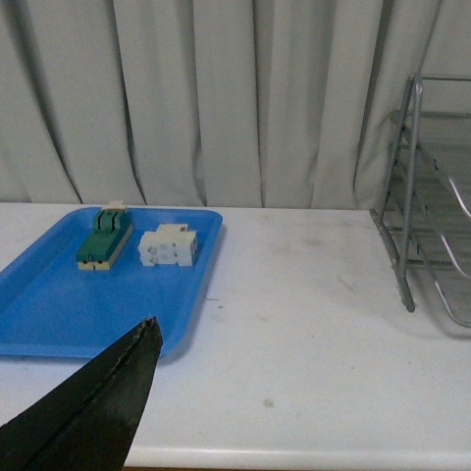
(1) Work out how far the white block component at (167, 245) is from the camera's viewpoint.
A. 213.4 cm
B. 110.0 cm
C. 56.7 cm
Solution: C.
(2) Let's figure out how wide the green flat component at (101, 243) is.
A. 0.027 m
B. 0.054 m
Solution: B.
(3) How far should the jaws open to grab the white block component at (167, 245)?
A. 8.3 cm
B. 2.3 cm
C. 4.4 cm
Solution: A.
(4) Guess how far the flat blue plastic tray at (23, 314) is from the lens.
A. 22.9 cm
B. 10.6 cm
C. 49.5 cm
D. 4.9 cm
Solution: C.
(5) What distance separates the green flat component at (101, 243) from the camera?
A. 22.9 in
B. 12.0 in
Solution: A.
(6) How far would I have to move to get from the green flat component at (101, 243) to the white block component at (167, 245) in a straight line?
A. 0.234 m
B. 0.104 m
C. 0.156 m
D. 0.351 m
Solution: B.
